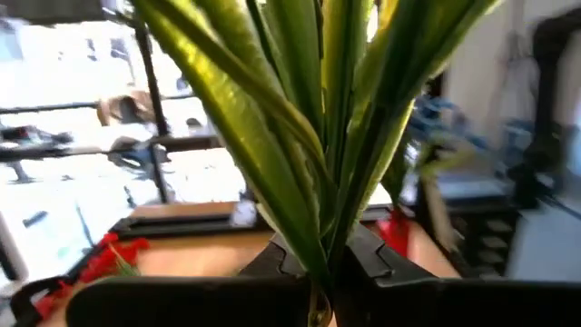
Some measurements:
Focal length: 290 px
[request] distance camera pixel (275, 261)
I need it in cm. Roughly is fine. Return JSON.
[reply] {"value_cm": 6}
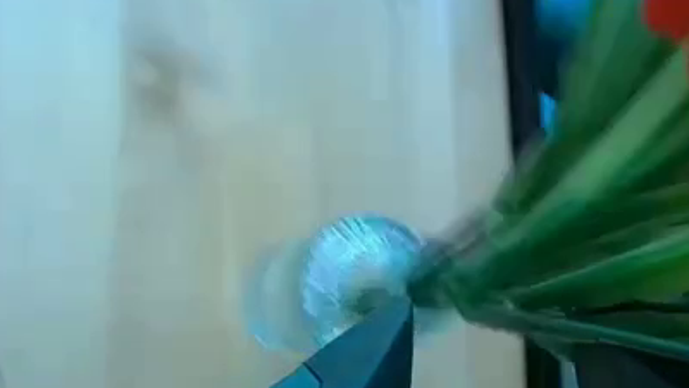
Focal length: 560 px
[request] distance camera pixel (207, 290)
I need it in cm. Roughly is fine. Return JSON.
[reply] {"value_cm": 29}
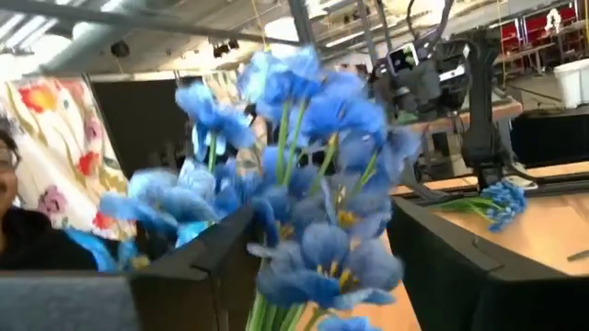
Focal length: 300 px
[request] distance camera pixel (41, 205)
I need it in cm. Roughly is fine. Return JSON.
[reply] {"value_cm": 136}
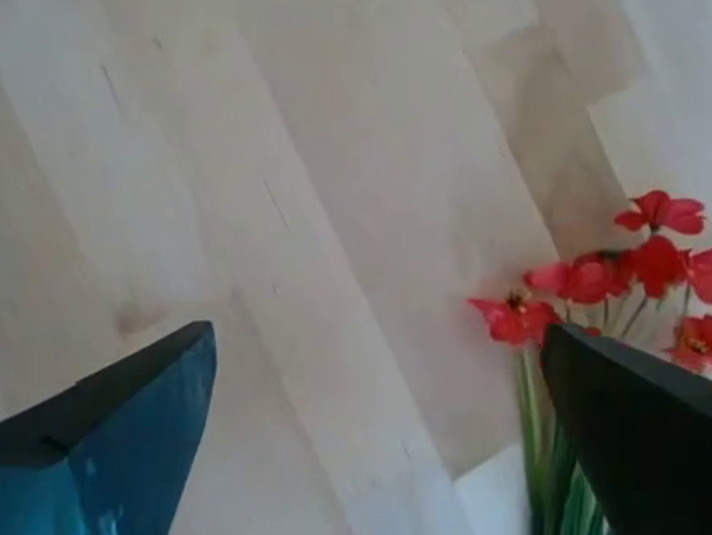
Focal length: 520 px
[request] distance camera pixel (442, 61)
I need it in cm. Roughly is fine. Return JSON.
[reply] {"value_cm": 24}
